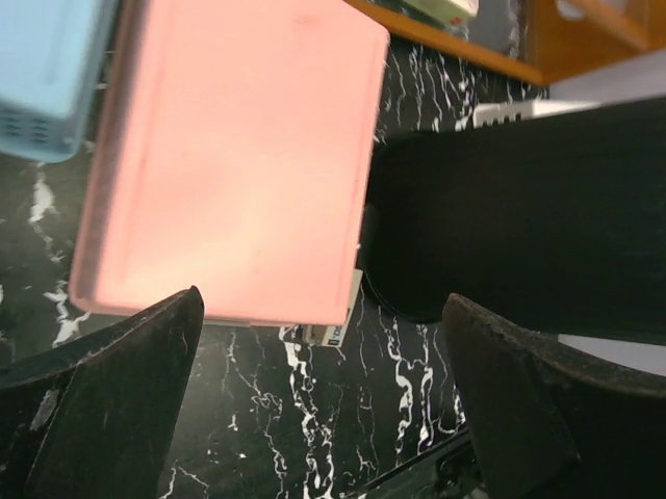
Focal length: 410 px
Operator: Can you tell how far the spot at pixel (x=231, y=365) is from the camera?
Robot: 37.3 cm.
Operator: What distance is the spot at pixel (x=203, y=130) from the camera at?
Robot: 26.9 cm.
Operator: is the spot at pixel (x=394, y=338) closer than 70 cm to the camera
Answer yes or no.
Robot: Yes.
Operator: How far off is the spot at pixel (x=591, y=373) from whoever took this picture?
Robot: 7.6 cm.
